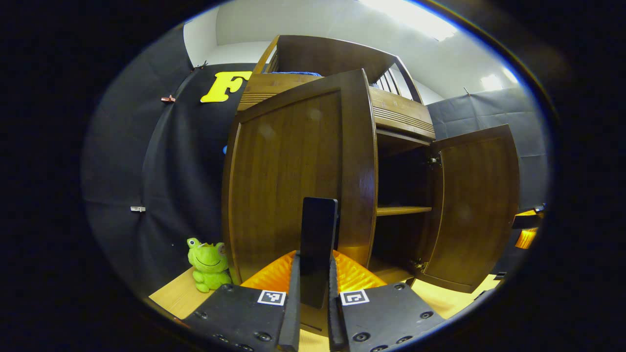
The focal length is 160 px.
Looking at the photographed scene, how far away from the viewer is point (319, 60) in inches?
23.35

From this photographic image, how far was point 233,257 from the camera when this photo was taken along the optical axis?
25.0 cm

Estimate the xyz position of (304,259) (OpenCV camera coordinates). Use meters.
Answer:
(-0.006, 0.077, 0.114)

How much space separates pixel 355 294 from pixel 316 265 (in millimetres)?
53

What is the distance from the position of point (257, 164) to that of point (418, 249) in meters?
0.547

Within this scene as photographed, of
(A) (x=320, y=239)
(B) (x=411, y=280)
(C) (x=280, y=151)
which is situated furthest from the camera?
(B) (x=411, y=280)

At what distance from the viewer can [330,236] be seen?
11.0 centimetres

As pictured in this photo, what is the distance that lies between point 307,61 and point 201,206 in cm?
99.9

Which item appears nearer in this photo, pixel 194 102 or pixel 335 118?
pixel 335 118

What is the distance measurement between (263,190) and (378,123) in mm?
316

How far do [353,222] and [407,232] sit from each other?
0.476 meters

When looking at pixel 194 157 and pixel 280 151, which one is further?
pixel 194 157

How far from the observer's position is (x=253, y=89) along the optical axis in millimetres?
305

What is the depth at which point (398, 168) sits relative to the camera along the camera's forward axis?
0.554 m

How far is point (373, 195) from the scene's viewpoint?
134 mm

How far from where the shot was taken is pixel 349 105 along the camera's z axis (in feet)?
0.505

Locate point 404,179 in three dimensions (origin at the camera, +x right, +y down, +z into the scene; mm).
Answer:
(344, 6, 514)

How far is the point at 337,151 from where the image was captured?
16.0 cm

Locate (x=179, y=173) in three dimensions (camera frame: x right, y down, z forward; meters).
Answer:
(-0.672, -0.028, 0.584)

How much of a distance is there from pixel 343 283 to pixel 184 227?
0.873 metres

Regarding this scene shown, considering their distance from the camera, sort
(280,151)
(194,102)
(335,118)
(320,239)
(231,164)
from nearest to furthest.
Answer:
(320,239)
(335,118)
(280,151)
(231,164)
(194,102)

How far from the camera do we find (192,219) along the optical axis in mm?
597

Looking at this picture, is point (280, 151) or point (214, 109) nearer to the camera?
point (280, 151)
